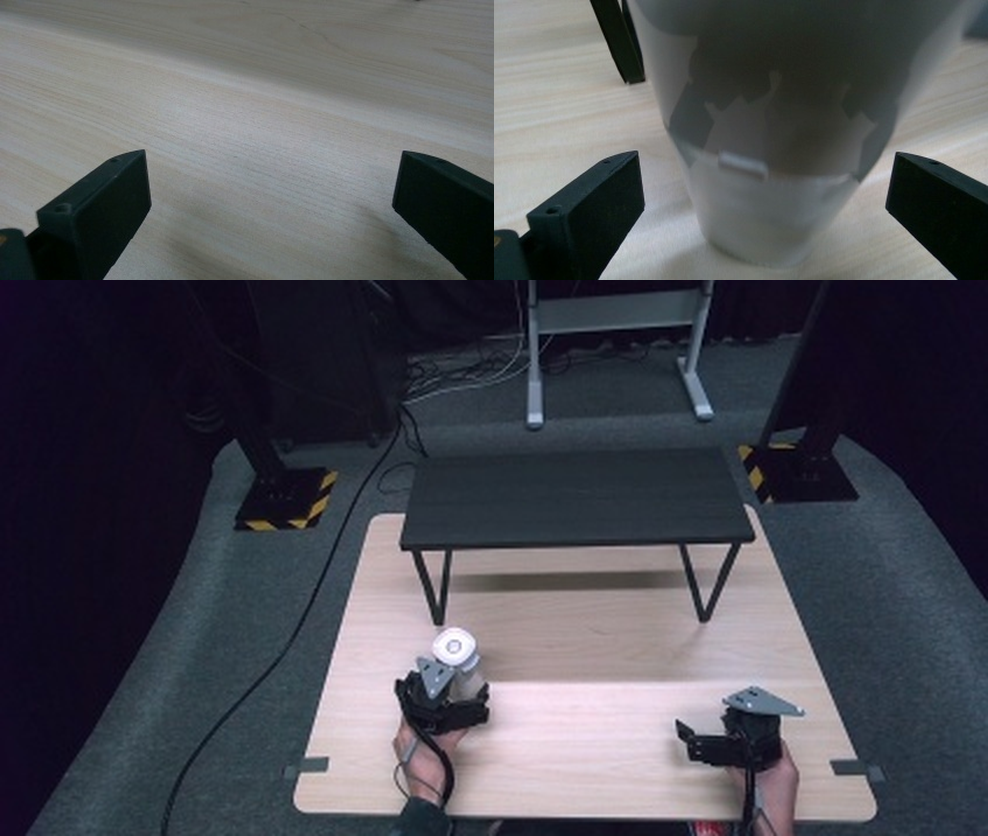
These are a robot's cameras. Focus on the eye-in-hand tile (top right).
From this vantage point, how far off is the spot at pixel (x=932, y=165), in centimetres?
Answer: 7.9 cm
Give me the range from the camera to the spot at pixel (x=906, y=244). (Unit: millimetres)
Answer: 146 mm
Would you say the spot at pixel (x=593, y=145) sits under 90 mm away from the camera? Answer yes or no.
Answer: no
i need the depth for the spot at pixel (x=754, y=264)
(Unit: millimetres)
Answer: 145 mm
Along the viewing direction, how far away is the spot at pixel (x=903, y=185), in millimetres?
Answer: 85 mm
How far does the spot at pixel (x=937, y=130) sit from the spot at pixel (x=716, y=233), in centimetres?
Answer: 18.9 cm
